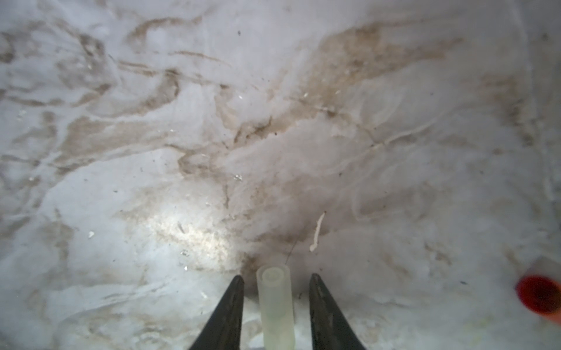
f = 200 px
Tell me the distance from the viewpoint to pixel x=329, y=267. 95 millimetres.
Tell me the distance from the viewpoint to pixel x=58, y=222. 97 millimetres.
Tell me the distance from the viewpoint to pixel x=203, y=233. 95 millimetres.
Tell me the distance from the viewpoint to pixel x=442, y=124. 83 millimetres.
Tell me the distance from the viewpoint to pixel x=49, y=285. 102 millimetres.
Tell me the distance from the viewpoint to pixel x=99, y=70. 85 millimetres.
